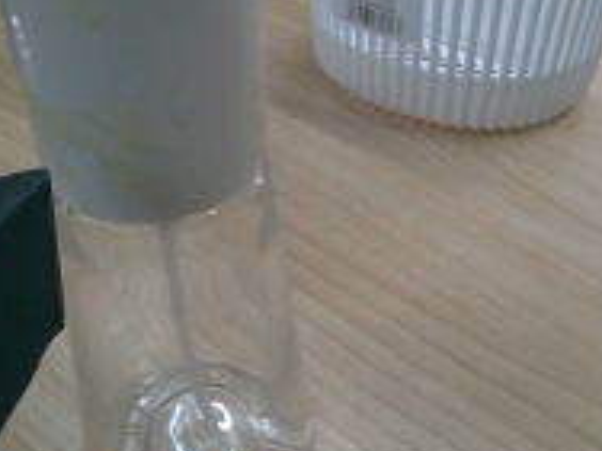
Looking at the bottle at <152, 180> and point <488, 318>, the camera sits closer to the bottle at <152, 180>.
Looking at point <155, 135> and point <545, 449>, what sits nearer the lens is point <155, 135>.
The distance from the camera to point <529, 161> is 12.3 inches.
In this image, the depth of point <59, 71> is roughly 4.2 inches.
Point <561, 30> sits 11.6 inches from the camera.
The real-world distance between point <104, 52> and the bottle at <152, 180> is approximately 1.0 inches.
The range from the camera to point <104, 52> is 4.1 inches.
